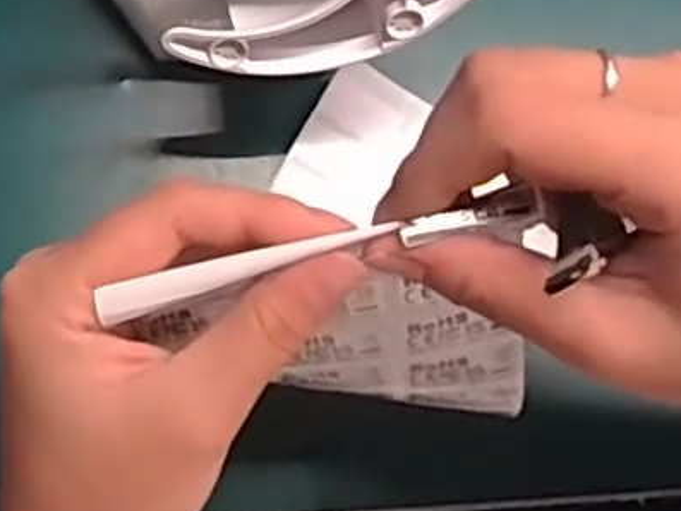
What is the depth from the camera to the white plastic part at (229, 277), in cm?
23.3
